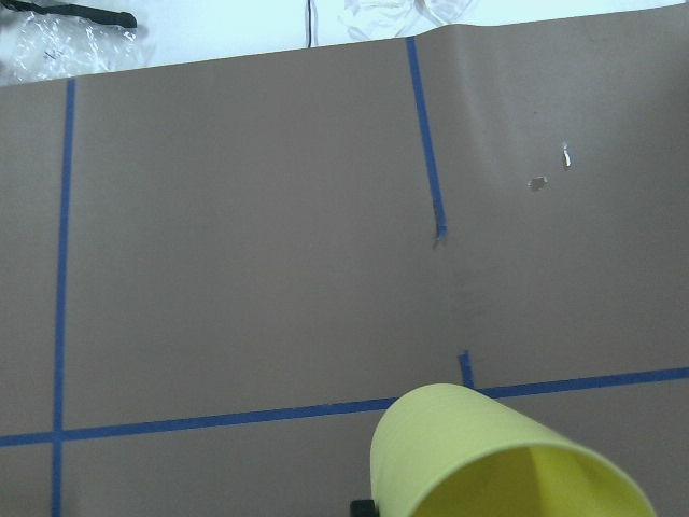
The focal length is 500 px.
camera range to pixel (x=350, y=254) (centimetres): 51
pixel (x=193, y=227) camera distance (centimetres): 53
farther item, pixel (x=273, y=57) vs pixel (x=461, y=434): pixel (x=273, y=57)
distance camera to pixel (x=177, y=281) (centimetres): 52
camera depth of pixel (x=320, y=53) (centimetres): 58
